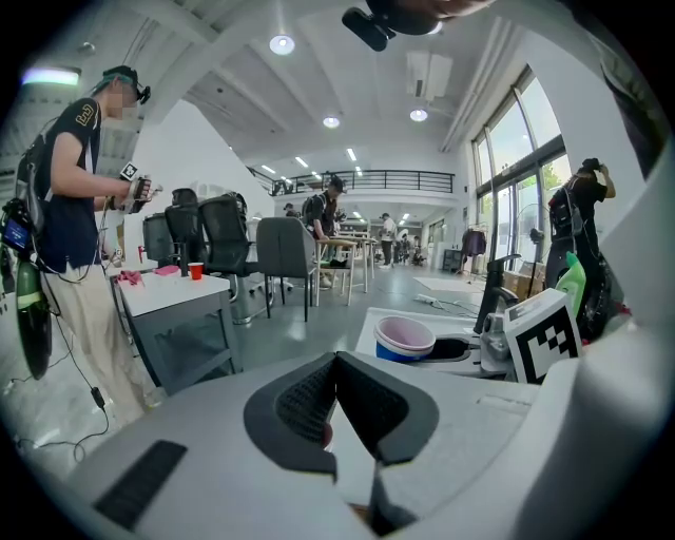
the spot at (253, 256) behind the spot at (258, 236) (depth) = 0.66 m
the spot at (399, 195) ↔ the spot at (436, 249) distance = 2.27 m
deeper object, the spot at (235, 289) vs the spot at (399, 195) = the spot at (399, 195)
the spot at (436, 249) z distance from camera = 5.04 m
